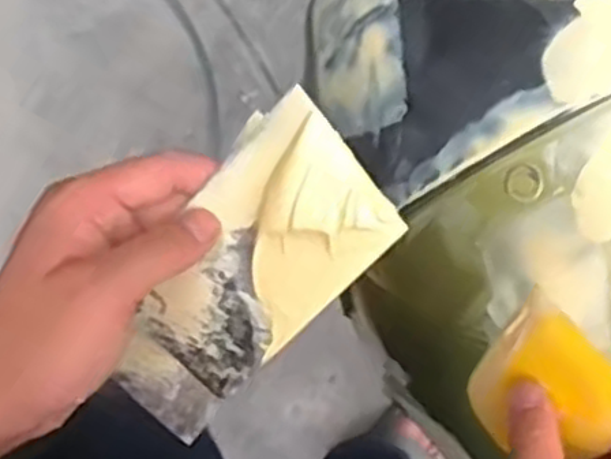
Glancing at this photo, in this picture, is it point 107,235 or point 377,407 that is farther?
point 377,407

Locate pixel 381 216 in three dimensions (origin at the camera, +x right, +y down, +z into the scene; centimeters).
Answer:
(3.2, -0.5, 35.7)

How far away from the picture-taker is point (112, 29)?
1.658 metres

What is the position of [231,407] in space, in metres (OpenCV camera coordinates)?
(-0.117, 0.295, 1.523)

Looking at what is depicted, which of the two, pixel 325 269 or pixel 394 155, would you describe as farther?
pixel 394 155

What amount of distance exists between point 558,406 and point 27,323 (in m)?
0.230

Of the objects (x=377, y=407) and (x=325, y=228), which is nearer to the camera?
(x=325, y=228)

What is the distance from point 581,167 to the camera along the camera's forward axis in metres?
0.547

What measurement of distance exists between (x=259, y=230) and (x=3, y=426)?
0.120 m

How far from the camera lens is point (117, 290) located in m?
0.349

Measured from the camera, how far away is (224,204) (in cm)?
38.6

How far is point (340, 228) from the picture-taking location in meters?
0.365

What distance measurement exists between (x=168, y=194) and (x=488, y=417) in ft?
0.642

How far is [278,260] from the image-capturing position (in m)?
0.383

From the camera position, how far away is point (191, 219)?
38.7 cm

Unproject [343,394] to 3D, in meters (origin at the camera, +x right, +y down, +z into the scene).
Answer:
(0.069, 0.274, 1.498)

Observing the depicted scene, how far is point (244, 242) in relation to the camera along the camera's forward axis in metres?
0.390

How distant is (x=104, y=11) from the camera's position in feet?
5.413

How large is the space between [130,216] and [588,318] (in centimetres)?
31.5

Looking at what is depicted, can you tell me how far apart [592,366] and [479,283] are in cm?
21.6

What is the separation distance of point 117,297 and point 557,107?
33.0 cm

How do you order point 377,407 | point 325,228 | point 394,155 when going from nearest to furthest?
point 325,228, point 394,155, point 377,407

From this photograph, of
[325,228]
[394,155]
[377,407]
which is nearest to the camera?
[325,228]
